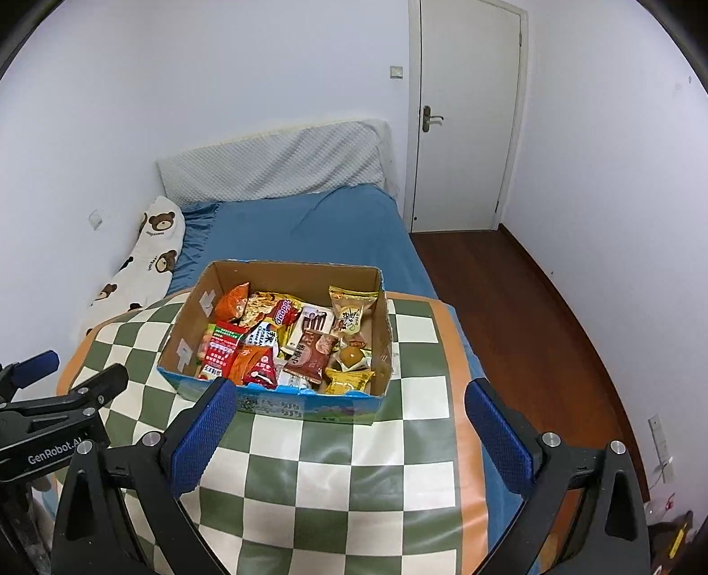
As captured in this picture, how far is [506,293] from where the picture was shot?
1.65 metres

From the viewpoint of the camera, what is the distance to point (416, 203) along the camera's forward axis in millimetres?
1978

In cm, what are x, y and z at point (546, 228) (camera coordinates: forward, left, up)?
(159.9, -137.1, 43.9)

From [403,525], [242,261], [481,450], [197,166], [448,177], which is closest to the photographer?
[403,525]

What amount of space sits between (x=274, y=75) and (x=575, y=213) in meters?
2.01

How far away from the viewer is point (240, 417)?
382mm

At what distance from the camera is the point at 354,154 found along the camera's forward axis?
1597 mm

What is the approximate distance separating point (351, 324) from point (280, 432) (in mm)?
213

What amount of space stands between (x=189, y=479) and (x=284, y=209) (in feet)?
5.22

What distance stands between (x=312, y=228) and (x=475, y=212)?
1445 millimetres

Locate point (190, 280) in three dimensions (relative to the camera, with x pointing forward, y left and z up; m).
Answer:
(1.134, 0.760, 0.037)

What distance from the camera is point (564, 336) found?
1371mm

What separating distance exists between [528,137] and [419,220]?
111.7 centimetres

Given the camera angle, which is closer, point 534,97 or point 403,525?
point 403,525

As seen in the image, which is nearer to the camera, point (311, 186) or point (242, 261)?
point (242, 261)

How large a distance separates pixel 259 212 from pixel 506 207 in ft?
6.32

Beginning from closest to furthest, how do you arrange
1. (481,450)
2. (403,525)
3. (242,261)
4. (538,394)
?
(403,525), (481,450), (242,261), (538,394)

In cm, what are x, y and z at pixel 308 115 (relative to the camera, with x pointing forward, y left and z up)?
(144.7, 27.4, 105.8)

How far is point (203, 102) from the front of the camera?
4.058 feet

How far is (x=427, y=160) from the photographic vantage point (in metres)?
1.75

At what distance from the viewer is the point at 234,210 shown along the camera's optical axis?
5.097 feet

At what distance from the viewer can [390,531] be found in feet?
0.90
